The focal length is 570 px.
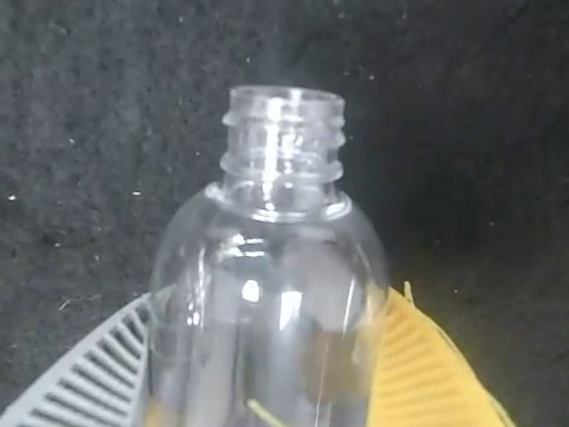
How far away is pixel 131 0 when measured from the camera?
11.3cm

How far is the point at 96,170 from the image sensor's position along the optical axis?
0.127 metres

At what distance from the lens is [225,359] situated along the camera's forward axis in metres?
0.095

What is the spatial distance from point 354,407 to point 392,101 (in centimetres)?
6.4

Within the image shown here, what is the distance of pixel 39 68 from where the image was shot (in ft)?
0.384

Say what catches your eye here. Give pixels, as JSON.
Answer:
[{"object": "clear bottle", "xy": [271, 344]}]

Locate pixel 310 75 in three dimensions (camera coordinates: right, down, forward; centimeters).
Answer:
(0.6, -2.9, 12.1)

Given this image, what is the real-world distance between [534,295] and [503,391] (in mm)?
31

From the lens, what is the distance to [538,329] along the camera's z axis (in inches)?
5.99

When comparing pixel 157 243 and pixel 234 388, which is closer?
pixel 234 388

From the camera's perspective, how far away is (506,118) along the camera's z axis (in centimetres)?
12.8

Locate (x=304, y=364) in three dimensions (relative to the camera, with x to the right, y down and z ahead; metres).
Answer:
(0.003, 0.025, 0.095)

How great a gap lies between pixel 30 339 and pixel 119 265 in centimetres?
3.3

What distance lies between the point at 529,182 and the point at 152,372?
0.307ft

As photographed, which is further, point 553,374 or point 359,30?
point 553,374

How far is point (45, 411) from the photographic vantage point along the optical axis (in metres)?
0.088

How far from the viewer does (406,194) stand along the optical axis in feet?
0.440
